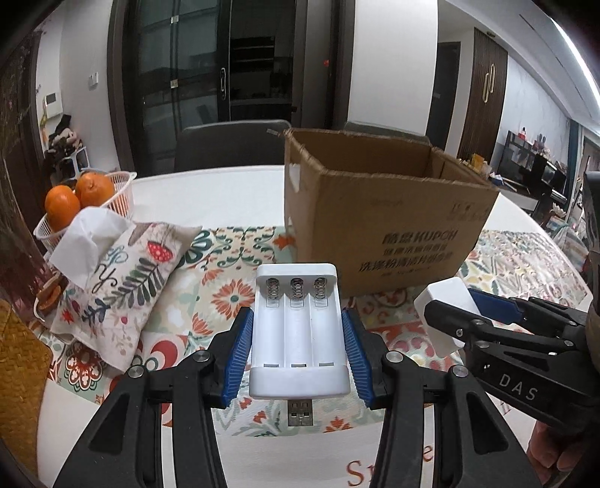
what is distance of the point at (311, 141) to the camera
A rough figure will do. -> Around 261 millimetres.
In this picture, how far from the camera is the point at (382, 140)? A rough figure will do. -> Around 272 millimetres.
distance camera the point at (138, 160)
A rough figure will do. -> Around 1293 millimetres.
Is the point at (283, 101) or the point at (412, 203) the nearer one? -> The point at (412, 203).
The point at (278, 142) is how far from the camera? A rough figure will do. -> Around 605 millimetres.
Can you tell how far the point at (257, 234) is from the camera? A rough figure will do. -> Around 343 millimetres.
